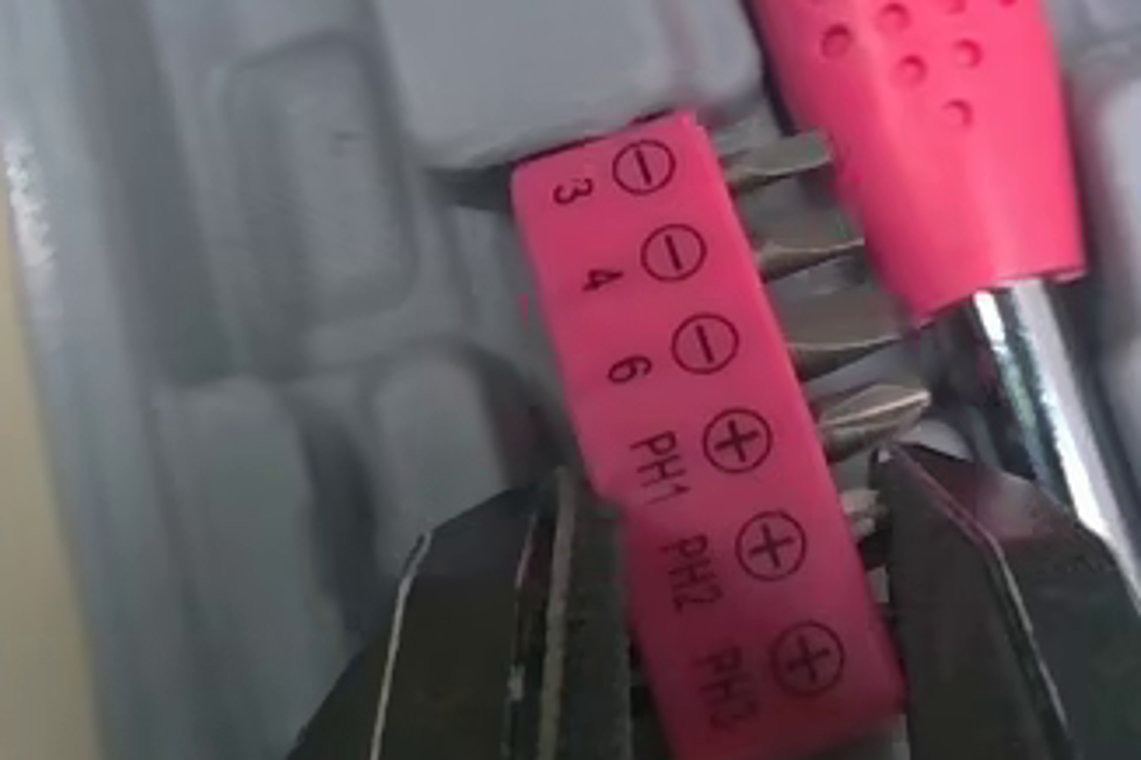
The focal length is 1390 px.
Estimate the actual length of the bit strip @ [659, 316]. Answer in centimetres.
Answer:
4.7 cm
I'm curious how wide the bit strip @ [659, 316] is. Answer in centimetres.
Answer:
1.6 cm
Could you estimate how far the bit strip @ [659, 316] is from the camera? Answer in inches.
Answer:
4.0 in
